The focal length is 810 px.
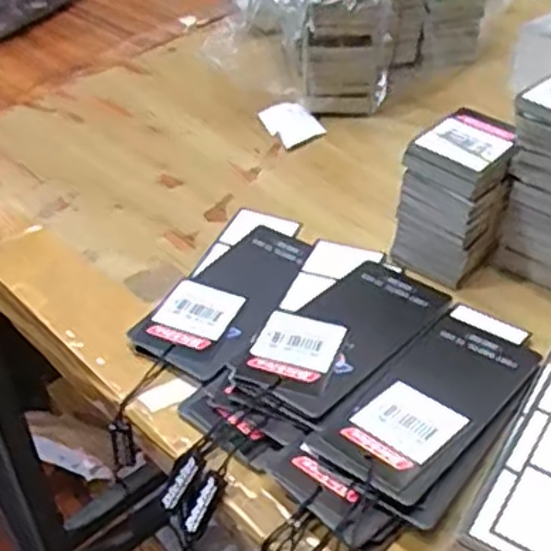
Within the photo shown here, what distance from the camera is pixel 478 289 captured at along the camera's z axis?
405 millimetres

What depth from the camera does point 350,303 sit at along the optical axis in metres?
0.385

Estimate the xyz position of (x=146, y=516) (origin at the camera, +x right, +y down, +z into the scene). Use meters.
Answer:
(-0.143, 0.267, 0.883)

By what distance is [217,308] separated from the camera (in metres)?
0.388

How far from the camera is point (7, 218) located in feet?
1.467

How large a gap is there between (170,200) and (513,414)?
0.226 m

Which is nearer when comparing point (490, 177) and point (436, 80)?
point (490, 177)

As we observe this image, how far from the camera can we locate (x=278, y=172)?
484 mm

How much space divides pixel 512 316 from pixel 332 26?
0.680 feet

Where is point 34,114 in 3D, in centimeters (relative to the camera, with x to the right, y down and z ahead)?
(-15.7, -10.6, 52.3)

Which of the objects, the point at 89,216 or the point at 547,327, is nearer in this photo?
the point at 547,327

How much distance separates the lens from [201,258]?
0.421m

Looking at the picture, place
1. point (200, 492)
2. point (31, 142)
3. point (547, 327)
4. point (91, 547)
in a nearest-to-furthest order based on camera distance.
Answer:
1. point (200, 492)
2. point (547, 327)
3. point (31, 142)
4. point (91, 547)

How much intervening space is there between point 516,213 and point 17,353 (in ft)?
3.054

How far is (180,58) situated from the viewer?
0.572 meters

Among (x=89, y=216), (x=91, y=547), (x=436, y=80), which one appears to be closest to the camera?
(x=89, y=216)

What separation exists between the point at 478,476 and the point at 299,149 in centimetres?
25.3

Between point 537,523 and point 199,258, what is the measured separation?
0.695ft

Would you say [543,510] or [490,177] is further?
[490,177]

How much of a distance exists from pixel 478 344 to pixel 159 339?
0.144 meters

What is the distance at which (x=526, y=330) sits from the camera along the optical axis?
0.382 meters

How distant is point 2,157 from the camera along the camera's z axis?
495 millimetres

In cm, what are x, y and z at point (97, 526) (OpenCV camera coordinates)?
(-20.0, 28.1, 88.7)
